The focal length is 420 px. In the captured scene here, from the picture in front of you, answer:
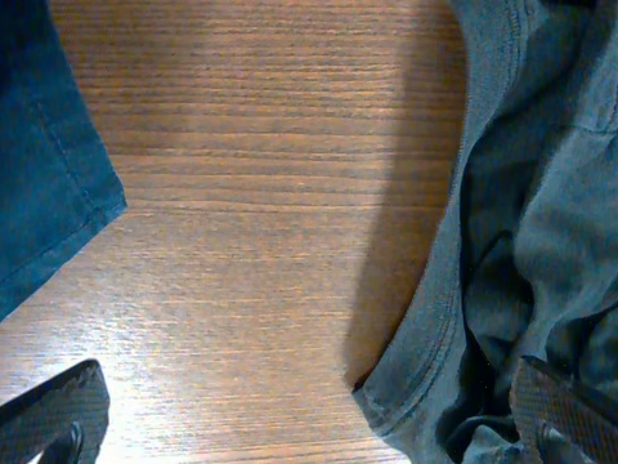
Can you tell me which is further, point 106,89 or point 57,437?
point 106,89

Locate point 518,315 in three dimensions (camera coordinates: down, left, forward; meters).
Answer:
(0.039, -0.099, 0.196)

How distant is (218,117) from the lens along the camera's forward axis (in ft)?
0.569

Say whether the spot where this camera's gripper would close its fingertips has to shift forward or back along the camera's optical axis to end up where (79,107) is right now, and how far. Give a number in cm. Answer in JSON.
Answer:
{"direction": "forward", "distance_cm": 2.5}

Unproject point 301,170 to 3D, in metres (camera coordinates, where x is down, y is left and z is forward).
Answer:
(-0.027, 0.003, 0.182)

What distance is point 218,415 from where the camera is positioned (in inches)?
8.89

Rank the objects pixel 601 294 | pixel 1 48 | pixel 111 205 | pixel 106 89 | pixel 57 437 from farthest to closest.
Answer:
pixel 601 294 → pixel 106 89 → pixel 111 205 → pixel 1 48 → pixel 57 437

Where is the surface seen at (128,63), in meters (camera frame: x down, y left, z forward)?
(-0.066, 0.072, 0.165)

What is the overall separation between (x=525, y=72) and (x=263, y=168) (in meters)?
0.116

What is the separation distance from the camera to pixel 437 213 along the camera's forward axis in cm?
19.2

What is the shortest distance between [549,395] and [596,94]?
0.464 feet

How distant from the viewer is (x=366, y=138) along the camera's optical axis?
0.179m

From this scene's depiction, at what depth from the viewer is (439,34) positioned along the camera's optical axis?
0.544 feet

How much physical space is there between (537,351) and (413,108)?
0.128 m

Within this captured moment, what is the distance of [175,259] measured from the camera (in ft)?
0.638

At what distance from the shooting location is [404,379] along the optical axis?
0.210 meters

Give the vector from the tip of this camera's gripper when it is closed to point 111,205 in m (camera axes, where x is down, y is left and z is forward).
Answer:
(-0.043, 0.069, 0.052)

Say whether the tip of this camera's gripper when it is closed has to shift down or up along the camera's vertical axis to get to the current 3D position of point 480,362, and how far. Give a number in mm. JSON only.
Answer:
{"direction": "down", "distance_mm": 32}

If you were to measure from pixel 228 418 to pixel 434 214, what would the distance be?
0.502 ft

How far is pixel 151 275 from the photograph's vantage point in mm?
196

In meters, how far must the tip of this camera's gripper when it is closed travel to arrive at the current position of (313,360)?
0.125

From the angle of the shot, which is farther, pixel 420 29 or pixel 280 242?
pixel 280 242

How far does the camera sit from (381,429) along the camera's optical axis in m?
0.227

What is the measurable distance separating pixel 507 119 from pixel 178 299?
0.559 ft

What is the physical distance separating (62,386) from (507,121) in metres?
0.182

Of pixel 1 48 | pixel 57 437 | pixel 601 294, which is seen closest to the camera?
pixel 57 437

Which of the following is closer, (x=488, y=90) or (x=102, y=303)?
(x=488, y=90)
